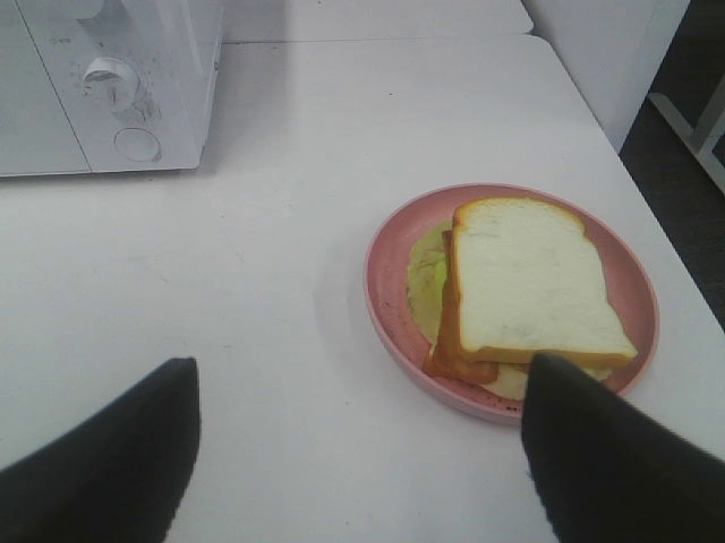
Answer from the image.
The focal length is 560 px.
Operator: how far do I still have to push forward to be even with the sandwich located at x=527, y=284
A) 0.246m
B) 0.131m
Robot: A
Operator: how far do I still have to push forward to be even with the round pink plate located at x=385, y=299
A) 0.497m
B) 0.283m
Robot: B
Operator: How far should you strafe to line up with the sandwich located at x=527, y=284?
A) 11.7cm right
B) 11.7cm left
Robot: A
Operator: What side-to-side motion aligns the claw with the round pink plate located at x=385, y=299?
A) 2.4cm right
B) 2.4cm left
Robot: A
